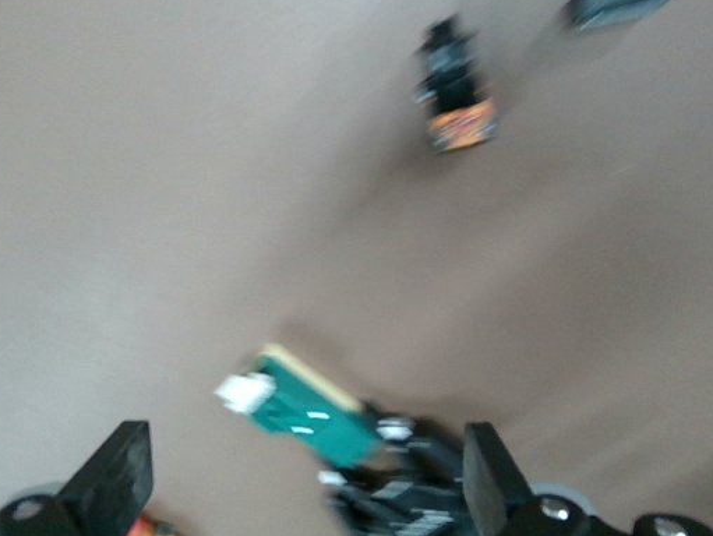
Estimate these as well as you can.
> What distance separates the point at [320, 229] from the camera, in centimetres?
40.5 cm
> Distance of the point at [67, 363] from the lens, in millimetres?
477 mm
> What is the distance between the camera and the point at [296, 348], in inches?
17.8 in
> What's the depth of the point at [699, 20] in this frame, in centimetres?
32.7 cm
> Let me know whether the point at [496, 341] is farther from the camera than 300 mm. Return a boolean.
true
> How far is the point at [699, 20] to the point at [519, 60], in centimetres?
10.7 cm
